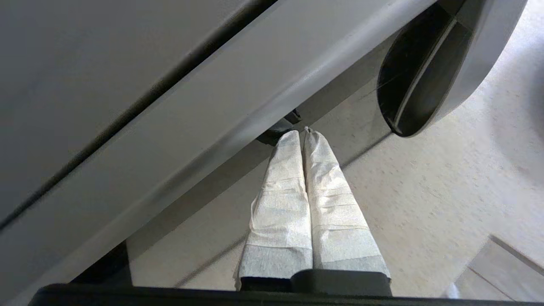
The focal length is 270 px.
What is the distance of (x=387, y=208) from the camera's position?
0.33 m

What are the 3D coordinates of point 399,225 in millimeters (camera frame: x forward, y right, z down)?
(322, 150, 84)

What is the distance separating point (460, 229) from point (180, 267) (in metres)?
0.36

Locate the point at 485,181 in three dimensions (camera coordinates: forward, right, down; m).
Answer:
(0.315, 0.248, 0.032)

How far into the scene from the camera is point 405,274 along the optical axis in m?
0.31

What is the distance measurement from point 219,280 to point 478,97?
1.336 ft

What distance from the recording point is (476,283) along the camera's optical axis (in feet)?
0.98

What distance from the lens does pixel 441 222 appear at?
0.32 m

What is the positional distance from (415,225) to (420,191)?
4.2 cm

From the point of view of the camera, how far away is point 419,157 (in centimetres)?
33.6

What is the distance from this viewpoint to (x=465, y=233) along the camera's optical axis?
1.012 ft

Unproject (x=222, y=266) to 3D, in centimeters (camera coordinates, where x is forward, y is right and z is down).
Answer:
(36.7, -6.8, 15.2)

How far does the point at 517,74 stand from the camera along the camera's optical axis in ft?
1.08

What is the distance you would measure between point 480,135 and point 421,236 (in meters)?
0.14

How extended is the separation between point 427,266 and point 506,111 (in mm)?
208

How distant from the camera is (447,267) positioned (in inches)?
11.96

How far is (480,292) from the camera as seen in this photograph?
0.30m

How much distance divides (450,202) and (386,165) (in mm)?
83
